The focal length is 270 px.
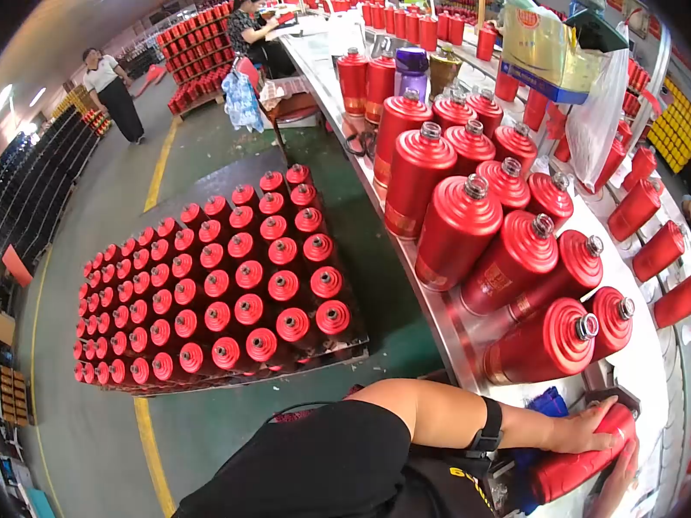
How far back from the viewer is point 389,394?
238mm

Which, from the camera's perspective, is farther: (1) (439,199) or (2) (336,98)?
(2) (336,98)

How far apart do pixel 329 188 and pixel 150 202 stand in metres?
1.279

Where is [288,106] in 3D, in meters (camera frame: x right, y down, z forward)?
(-0.283, -0.768, 1.155)

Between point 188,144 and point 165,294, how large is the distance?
1.671 meters

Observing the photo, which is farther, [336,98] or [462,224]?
[336,98]

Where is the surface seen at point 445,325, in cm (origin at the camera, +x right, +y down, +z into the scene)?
(14.9, 9.7, 36.8)

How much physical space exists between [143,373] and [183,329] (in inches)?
7.86

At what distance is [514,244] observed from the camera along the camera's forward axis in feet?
0.803

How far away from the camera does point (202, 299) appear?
1.174m

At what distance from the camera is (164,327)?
1.962 feet

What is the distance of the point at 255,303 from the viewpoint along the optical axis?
0.623m

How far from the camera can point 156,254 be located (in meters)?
0.721

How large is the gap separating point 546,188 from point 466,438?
33.5cm

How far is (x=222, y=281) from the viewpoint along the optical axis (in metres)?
0.661

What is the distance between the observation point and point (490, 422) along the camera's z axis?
0.223 meters

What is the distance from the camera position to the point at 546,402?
0.902 ft

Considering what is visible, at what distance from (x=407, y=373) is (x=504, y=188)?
842mm

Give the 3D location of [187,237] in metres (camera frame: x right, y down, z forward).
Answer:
(-0.507, -0.074, 0.748)

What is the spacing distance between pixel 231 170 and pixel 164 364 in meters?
1.204
